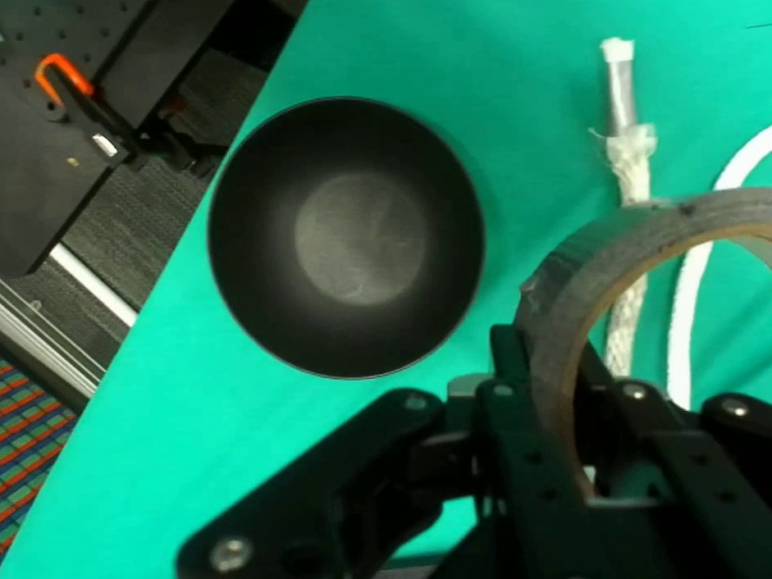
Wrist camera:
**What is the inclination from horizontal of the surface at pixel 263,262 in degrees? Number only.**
65

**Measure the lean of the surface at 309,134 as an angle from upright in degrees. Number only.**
27

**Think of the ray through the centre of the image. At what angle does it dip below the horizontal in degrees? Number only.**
78

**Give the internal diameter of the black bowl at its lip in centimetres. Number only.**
16

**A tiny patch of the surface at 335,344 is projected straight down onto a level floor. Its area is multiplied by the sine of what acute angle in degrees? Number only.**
19

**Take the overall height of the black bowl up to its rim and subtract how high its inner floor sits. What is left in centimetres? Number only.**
6

